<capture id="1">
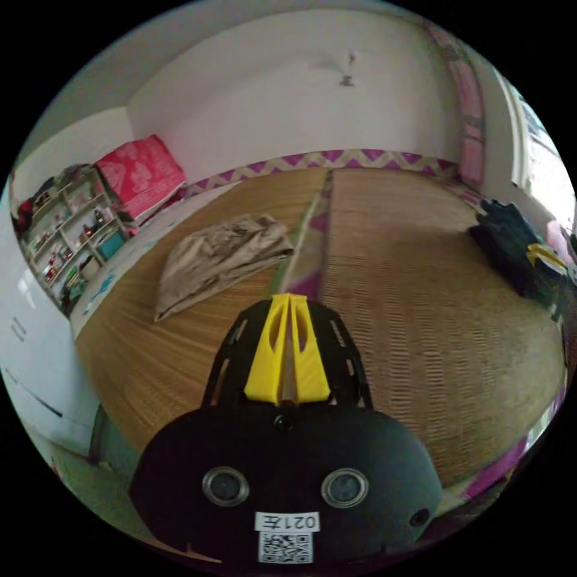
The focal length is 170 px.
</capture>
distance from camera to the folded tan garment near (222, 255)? The camera is 20.6 inches from the folded tan garment near (222, 255).
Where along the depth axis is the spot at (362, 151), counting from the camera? It's roughly 57.0 inches from the lens.
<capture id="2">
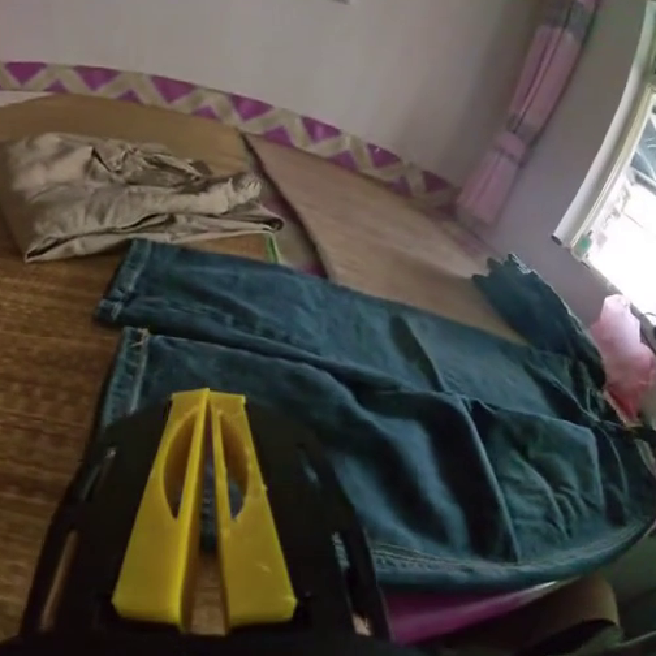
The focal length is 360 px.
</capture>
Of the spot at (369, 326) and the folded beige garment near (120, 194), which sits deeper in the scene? The spot at (369, 326) is the more distant one.
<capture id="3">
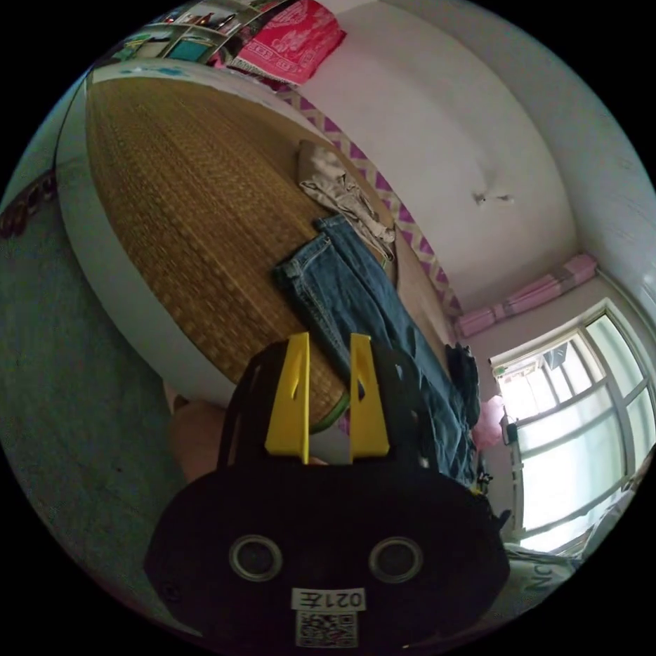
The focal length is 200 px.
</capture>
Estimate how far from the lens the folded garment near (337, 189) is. The depth is 20.1 inches.
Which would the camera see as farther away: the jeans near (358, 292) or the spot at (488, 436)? That would be the spot at (488, 436).
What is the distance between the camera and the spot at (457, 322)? Roughly 100.5 inches from the viewpoint.
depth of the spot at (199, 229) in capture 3 Somewhere near 8.2 inches.
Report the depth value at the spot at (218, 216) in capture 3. Close to 9.4 inches.
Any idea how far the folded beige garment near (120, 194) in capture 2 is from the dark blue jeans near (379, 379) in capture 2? 18.2 inches
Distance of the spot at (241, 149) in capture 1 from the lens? It's about 65.3 inches away.
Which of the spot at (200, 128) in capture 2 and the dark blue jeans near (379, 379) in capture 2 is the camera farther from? The spot at (200, 128) in capture 2 is more distant.
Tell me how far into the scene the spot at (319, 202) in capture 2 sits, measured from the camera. 50.4 inches.
